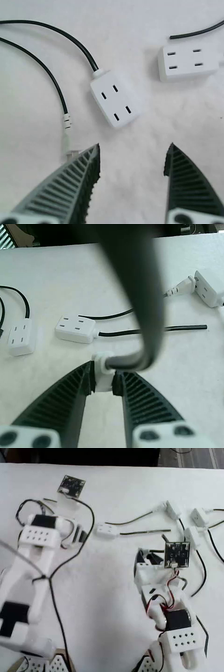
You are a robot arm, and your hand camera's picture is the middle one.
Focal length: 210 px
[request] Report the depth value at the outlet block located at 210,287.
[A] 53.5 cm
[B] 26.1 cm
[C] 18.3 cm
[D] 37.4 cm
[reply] [B]
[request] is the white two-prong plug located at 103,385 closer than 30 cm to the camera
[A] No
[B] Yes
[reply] [B]
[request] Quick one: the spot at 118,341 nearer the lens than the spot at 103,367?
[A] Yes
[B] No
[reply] [B]
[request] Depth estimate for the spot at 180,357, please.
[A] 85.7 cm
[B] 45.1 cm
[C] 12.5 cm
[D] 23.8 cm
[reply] [D]
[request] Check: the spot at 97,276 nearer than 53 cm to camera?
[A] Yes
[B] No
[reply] [A]
